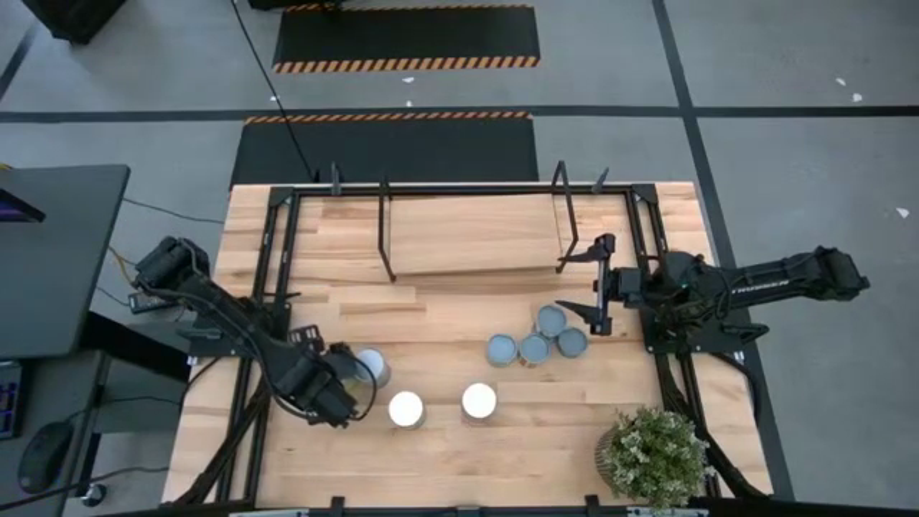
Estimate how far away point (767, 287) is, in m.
0.792
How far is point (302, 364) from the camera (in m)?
0.684
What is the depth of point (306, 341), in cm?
86.1
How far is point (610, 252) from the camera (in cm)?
80.3
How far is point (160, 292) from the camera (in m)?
0.644
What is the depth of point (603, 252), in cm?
81.2
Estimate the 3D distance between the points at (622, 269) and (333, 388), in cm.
51.4
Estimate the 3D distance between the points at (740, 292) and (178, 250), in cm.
92.5
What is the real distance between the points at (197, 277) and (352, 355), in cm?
31.0
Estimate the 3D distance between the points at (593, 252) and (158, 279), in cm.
69.3
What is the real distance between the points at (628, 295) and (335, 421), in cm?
51.6
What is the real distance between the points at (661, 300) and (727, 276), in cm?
12.3
